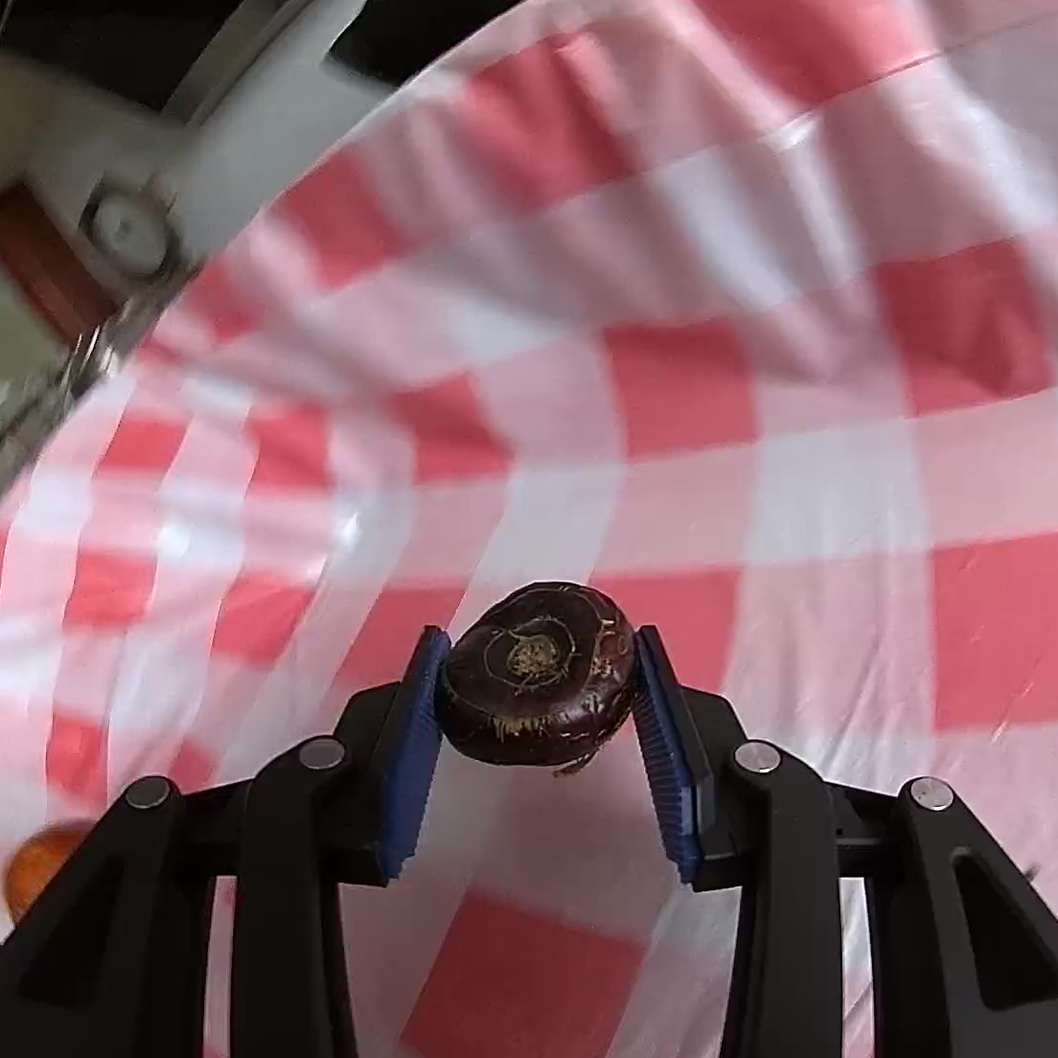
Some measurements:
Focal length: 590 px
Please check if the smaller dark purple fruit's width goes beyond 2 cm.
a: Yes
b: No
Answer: a
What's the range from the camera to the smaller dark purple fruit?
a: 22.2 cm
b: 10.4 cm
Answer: b
